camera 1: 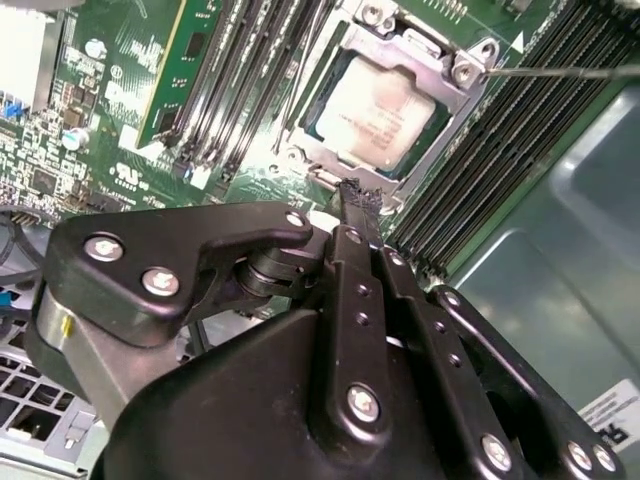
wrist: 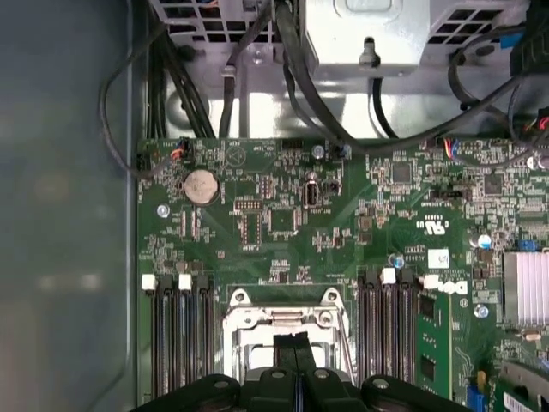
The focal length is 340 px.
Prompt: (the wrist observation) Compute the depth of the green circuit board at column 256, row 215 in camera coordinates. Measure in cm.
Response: 20.8 cm

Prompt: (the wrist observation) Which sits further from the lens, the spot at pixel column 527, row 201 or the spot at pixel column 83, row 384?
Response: the spot at pixel column 527, row 201

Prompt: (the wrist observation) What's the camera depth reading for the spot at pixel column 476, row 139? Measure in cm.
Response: 21.2 cm

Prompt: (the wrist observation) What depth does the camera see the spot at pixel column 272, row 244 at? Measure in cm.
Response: 20.8 cm

